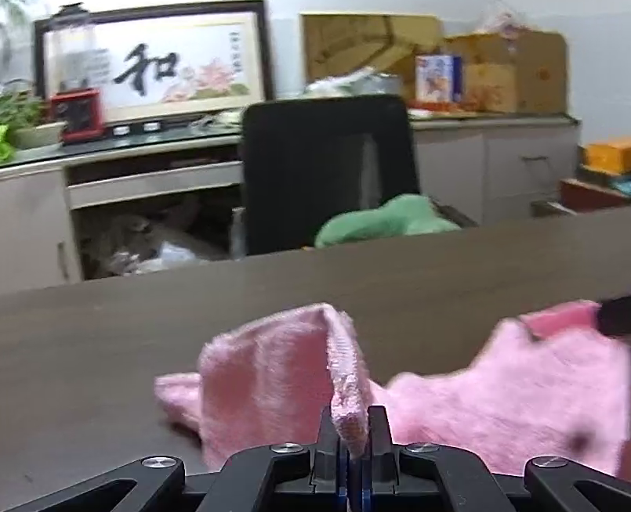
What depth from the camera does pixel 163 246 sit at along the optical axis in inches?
66.20

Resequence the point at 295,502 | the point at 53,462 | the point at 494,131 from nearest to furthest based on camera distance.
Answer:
the point at 295,502 → the point at 53,462 → the point at 494,131

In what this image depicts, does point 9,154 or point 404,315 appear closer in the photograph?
point 404,315

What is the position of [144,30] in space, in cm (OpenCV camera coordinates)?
(-64.3, -83.9, 199.5)

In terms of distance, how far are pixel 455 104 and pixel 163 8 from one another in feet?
3.72

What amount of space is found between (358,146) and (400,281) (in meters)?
1.00

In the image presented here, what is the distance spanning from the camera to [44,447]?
12.44 inches

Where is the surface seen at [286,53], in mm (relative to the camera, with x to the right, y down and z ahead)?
(-121, -791, 2188)

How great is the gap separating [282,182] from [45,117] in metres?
0.88

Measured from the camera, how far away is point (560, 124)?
6.234 ft

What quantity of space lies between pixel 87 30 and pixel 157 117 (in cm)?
43.1

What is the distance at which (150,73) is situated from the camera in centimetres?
202.3

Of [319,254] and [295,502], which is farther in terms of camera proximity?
[319,254]

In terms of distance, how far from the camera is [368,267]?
2.007ft

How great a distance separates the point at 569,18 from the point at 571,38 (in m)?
0.08

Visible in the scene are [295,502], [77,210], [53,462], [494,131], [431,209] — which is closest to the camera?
[295,502]

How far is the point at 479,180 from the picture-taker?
73.41 inches

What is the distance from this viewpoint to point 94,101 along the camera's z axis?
1.76 m

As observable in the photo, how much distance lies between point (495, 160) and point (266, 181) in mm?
835

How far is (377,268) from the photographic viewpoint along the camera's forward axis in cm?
60.2

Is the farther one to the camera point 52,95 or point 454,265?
point 52,95

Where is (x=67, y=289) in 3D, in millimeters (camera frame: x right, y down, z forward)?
(-275, 34, 603)

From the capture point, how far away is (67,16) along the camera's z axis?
66.64 inches
